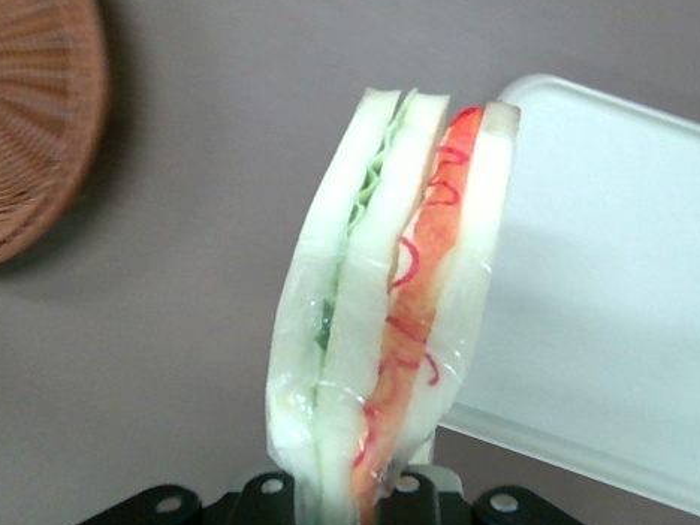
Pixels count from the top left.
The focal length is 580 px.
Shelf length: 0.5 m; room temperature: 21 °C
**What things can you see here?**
A sandwich, a white tray, a woven basket and a black gripper.

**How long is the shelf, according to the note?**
0.5 m

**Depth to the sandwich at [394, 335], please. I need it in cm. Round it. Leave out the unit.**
13

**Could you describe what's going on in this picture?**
A wrapped sandwich with white bread and layers of green and orange-red filling is held up by a black gripper at the bottom of the view. Behind it is a plain grey surface, with a white tray on the right and part of a round woven basket at the upper left.

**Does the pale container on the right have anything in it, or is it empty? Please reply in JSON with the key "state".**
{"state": "empty in the visible part"}

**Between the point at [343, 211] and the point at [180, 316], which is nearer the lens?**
point at [343, 211]

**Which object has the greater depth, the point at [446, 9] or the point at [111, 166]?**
point at [111, 166]

